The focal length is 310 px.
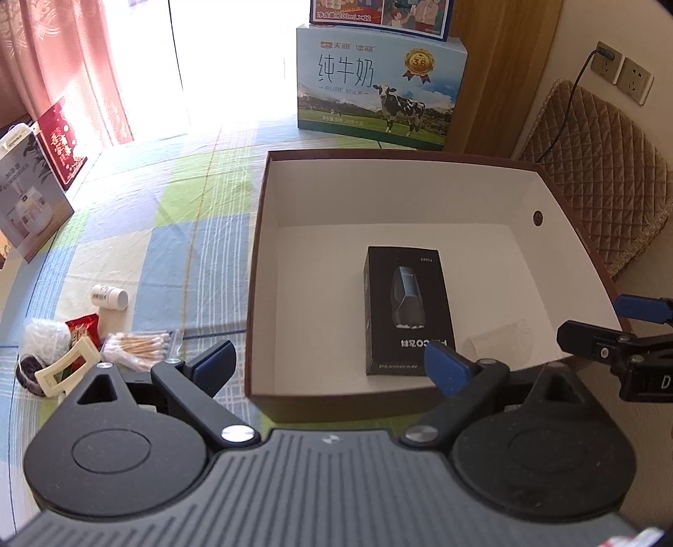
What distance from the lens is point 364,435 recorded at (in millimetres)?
60

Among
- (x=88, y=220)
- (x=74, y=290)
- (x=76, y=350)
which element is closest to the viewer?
(x=76, y=350)

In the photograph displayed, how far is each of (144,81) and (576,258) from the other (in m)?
1.673

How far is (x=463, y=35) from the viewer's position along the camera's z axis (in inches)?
19.20

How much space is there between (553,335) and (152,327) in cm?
47.6

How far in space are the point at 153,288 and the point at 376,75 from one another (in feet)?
1.458

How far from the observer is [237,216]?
408mm

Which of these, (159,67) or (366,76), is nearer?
(366,76)

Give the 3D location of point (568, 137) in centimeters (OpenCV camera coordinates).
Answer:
(55.4, -30.3, 52.6)

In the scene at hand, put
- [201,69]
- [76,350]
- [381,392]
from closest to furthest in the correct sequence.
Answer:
[381,392]
[76,350]
[201,69]

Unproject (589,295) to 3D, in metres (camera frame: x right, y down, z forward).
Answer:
(0.277, 0.029, 0.251)

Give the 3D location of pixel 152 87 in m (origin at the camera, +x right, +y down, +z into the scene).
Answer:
(-0.880, -0.891, 1.180)

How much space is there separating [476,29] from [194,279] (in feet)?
2.356

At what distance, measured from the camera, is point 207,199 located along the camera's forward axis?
16.80 inches

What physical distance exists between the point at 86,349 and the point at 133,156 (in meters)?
0.417

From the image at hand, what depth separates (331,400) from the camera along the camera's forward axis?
0.172m

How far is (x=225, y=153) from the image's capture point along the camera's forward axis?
1.624ft

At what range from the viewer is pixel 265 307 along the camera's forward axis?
0.835 ft

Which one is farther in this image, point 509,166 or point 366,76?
point 366,76

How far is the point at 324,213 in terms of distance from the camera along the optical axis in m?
0.378

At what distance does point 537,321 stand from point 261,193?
1.133ft

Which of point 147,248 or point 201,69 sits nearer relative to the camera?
point 147,248

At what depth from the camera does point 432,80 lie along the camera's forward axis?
407 mm
